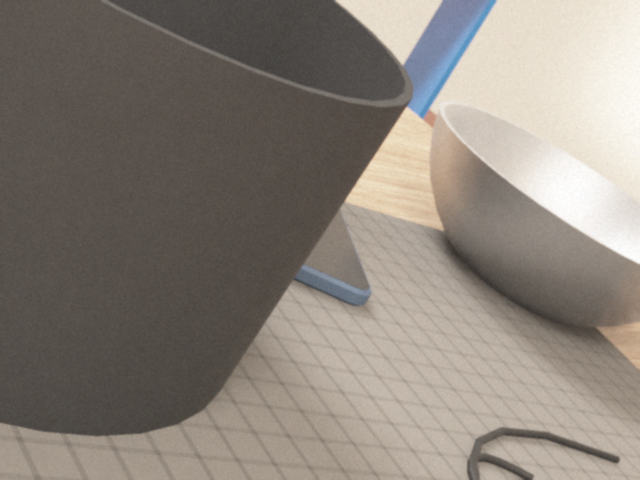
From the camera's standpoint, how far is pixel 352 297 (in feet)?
1.738

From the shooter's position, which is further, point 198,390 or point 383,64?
point 383,64

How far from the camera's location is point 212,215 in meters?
0.318

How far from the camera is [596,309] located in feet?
2.059

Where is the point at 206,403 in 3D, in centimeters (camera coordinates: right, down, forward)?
(-3.5, 5.1, 38.9)

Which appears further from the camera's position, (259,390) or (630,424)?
(630,424)

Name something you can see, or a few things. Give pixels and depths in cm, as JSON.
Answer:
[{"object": "bowl", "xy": [527, 231], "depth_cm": 60.6}]

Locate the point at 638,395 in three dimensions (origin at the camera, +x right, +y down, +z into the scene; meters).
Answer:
(0.162, 0.079, 0.637)

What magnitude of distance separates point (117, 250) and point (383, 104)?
8.4 cm

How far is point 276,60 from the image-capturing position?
0.456 m

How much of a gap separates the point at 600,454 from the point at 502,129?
0.263m

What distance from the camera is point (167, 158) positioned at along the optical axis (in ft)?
0.991

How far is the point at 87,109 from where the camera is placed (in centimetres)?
29.0

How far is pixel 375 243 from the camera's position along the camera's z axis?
62.2 cm

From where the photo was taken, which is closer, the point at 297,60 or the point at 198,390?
the point at 198,390

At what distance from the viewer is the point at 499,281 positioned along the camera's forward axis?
2.110ft

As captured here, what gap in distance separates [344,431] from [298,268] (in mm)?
76

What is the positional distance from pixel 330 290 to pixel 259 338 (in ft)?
0.249
